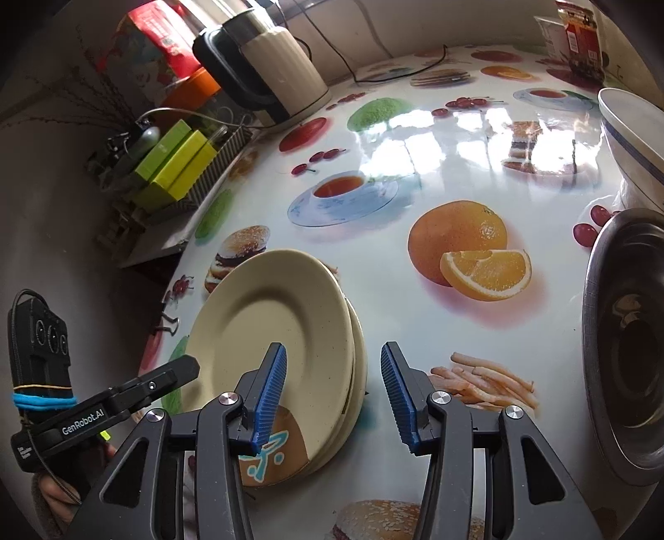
Q: How much depth separates the spot at pixel <276, 481> from the kettle located at <273, 70> in millimeters? Answer in a sentence.
A: From the viewpoint, the kettle located at <273, 70> is farther than the spot at pixel <276, 481> by approximately 203 millimetres.
Q: I want to know how far the spot at pixel <142, 202> is from the camera. Report lengths in millimeters. Answer in a sentence.
A: Along the camera's viewing axis, the spot at pixel <142, 202> is 502 millimetres out.
Q: Give the 3D distance separating the spot at pixel <256, 246> and the kettle located at <273, 70>. Report lengths in millimeters. Answer in a sentence.
A: The segment joining the spot at pixel <256, 246> and the kettle located at <273, 70> has a length of 305 millimetres.
Q: Need depth of the spot at pixel <256, 246> from the camera. Report lengths in millimeters. Answer in a sentence.
A: The z-distance from the camera to the spot at pixel <256, 246> is 244 millimetres.
Q: From this vantage point, how far off is the spot at pixel <269, 154> in millimeters? Answer in a sentence.
A: From where the picture was taken, the spot at pixel <269, 154> is about 351 millimetres away.
Q: How far off is the spot at pixel <140, 174> from whoever took this picture in millimeters? Answer in a sentence.
A: In camera coordinates, the spot at pixel <140, 174> has a depth of 367 millimetres.
